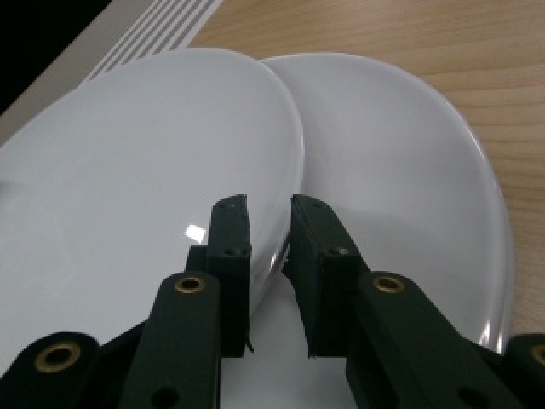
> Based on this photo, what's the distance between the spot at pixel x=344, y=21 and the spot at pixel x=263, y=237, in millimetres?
163
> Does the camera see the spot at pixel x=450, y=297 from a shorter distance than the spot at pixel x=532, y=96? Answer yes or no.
yes
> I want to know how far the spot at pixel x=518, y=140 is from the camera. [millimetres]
132
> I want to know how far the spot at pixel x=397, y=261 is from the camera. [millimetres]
107
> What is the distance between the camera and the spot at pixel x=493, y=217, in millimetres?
111
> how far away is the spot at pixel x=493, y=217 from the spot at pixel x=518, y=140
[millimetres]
39
